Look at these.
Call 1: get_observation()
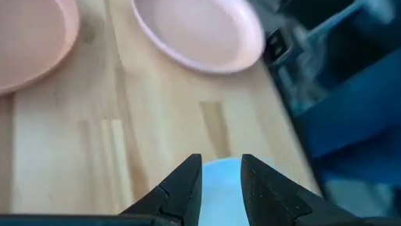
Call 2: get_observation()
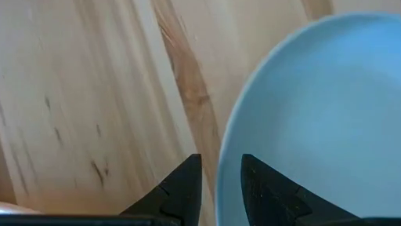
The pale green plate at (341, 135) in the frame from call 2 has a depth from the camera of 6 in.
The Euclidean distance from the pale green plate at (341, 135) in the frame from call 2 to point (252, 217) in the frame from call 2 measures 4 in.
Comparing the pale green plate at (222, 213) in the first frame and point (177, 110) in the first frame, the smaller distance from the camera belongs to the pale green plate at (222, 213) in the first frame.
